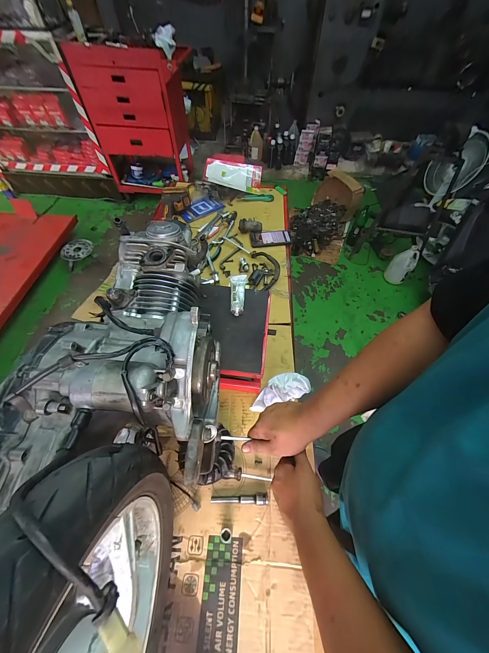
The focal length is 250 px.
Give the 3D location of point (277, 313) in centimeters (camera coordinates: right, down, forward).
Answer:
(10.9, -4.3, 80.7)

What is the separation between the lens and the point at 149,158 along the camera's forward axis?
6.889 feet

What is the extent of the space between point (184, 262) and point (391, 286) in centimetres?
187.5

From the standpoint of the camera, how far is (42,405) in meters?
0.29

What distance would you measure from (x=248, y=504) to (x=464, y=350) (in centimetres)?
50.6

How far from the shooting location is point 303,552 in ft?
1.02

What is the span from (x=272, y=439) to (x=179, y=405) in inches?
7.34

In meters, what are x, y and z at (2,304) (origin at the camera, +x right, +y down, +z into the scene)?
(-1.460, -0.131, 1.495)

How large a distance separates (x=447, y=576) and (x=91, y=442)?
0.38 meters

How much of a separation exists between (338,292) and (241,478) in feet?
5.05

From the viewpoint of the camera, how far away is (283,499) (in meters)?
0.38

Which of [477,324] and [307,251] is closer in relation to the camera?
[477,324]

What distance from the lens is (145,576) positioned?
0.38m

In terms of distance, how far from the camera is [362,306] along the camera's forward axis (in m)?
1.73

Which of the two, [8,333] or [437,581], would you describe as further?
[8,333]

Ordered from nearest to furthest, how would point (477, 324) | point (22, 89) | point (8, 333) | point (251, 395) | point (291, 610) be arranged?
point (477, 324) < point (291, 610) < point (251, 395) < point (8, 333) < point (22, 89)

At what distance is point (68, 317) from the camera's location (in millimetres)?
1676

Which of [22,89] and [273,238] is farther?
[22,89]

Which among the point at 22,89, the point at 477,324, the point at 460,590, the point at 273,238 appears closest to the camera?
the point at 460,590

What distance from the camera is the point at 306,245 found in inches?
77.05

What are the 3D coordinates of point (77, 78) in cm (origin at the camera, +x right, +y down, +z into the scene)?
(-114.0, -169.2, 169.3)

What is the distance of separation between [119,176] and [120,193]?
147mm

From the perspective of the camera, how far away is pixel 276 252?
967 millimetres
